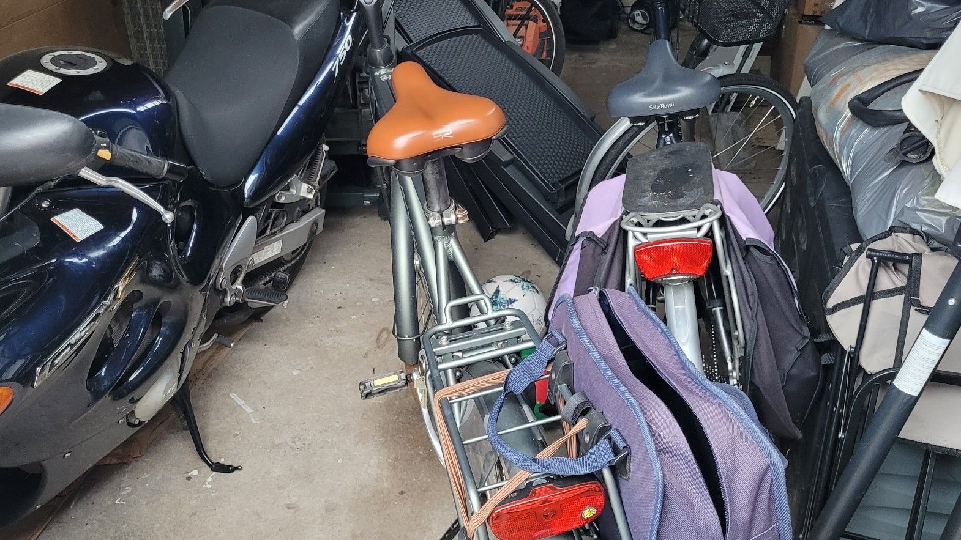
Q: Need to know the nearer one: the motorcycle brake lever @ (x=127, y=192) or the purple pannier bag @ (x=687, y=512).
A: purple pannier bag
